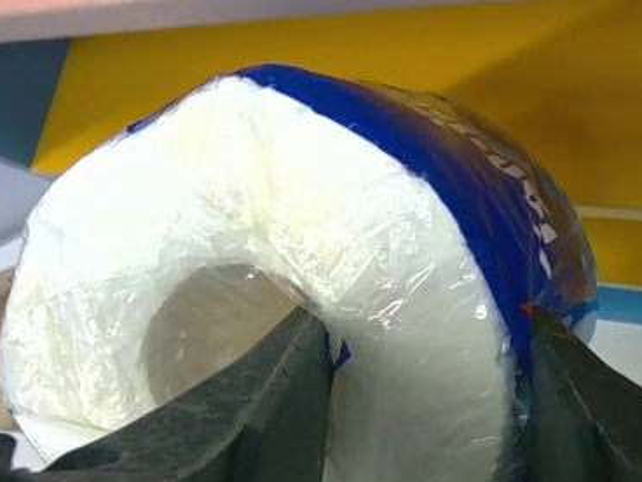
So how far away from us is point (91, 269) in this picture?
Point (91, 269) appears at a camera distance of 14.9 cm.

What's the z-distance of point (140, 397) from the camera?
Seen from the camera, point (140, 397) lies at a depth of 15.1 cm.

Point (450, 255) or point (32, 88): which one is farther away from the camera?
Checking point (450, 255) against point (32, 88), the farther from the camera turns out to be point (32, 88).

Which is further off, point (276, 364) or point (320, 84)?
Comparing point (276, 364) with point (320, 84), the object at greater depth is point (320, 84).

